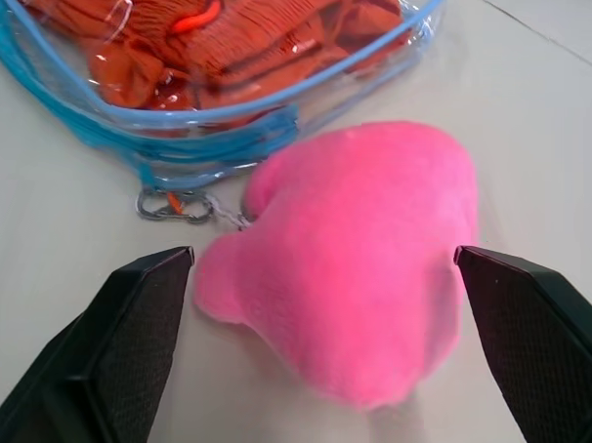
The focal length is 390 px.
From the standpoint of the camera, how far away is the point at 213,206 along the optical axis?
0.15 meters

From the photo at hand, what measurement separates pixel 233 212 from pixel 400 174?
0.242ft

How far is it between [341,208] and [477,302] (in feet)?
0.13

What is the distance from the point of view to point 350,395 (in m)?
0.09

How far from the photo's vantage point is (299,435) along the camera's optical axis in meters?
0.12

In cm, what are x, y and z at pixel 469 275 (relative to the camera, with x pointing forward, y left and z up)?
(9.5, -4.3, -1.3)

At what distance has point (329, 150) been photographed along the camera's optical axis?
0.11m

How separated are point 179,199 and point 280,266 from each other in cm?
7.7

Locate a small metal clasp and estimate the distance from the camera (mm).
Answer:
[175,204], 154 mm

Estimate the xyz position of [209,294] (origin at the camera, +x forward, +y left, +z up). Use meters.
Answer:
(0.111, 0.025, -0.021)

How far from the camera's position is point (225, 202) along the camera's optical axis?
0.16 m

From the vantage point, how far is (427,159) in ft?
0.35

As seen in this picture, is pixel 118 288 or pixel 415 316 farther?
pixel 415 316

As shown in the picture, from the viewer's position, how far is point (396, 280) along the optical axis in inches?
3.69

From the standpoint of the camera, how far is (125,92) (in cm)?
16.3

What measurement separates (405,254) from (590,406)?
4.7 cm

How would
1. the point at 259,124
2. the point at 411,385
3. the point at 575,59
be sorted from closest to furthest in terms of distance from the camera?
the point at 411,385 < the point at 259,124 < the point at 575,59

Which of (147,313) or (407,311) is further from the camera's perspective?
(407,311)
